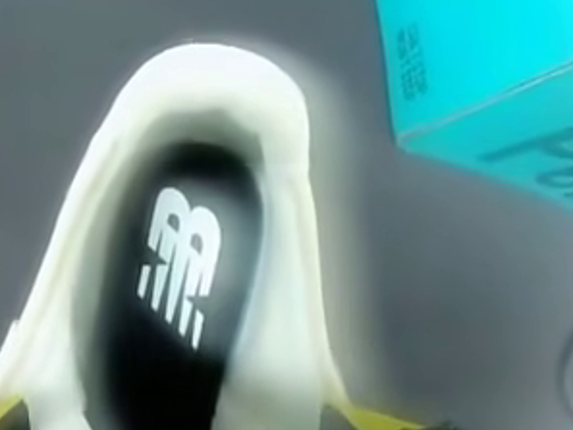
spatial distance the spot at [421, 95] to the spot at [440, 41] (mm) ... 34
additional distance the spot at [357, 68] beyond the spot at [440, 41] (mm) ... 46
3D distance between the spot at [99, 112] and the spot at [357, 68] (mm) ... 156
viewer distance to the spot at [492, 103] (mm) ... 171
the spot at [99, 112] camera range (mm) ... 183
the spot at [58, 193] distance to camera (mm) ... 172
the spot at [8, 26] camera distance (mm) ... 169
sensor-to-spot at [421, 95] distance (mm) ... 217
